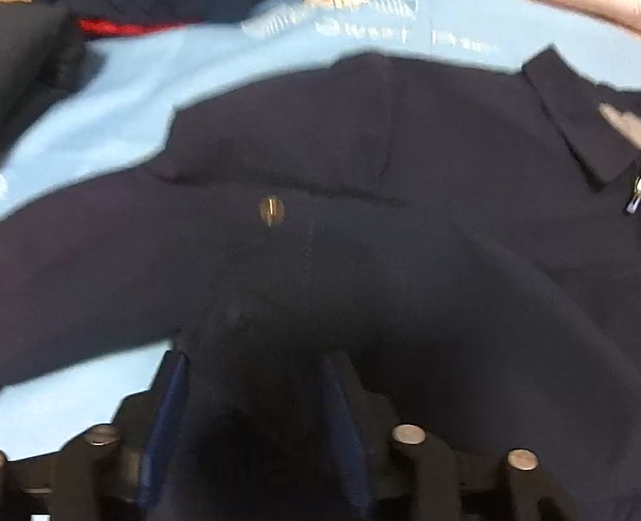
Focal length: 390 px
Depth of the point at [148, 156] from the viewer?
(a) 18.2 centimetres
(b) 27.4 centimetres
(b) 27.4 centimetres
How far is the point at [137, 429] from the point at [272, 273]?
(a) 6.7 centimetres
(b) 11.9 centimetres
(b) 11.9 centimetres
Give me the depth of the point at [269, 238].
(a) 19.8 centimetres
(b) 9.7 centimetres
(a) 19.8 centimetres
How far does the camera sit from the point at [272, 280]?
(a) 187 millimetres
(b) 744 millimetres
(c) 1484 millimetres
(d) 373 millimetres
(a) 187 millimetres
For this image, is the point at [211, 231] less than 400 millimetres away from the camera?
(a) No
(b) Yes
(b) Yes
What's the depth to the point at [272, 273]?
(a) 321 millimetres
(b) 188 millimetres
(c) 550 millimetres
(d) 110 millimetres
(b) 188 millimetres
